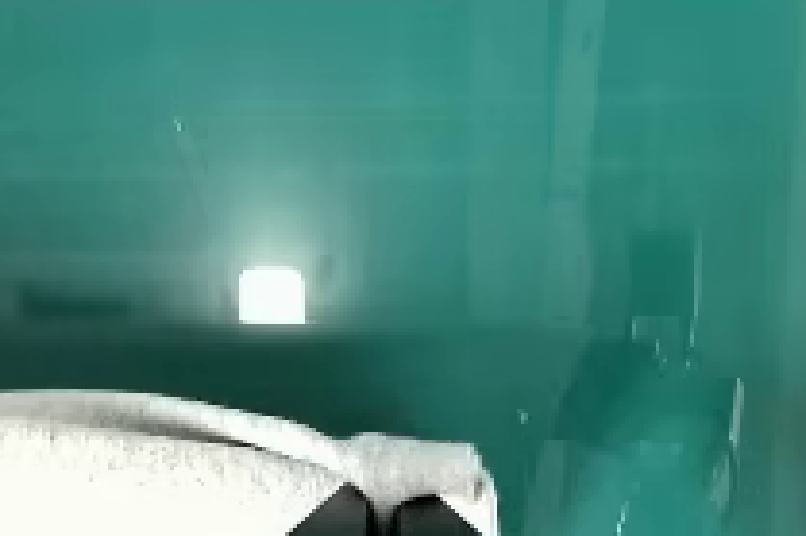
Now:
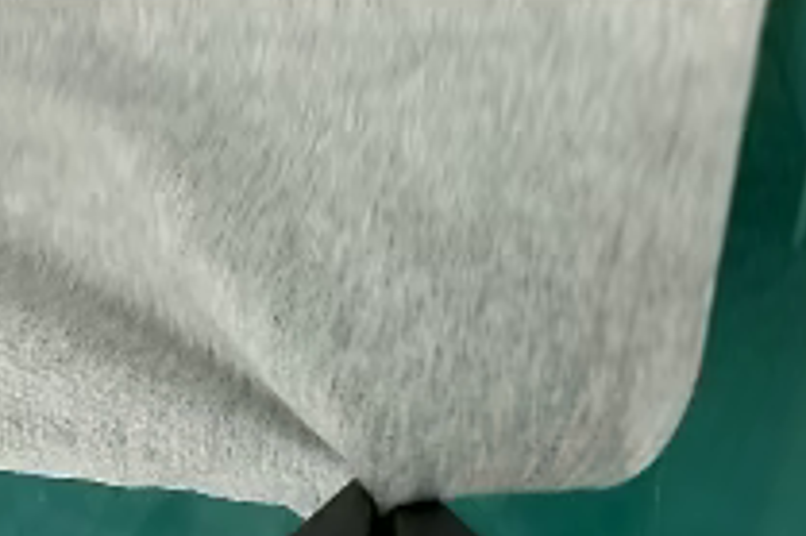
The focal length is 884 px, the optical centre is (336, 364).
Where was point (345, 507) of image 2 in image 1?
on the gripper
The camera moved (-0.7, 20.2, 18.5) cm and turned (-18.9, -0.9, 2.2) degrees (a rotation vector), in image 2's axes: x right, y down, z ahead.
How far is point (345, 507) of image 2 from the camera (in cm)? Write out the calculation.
Same point in image 1: it moves with the camera, so can't triangulate
Estimated depth ~ 14.7 cm
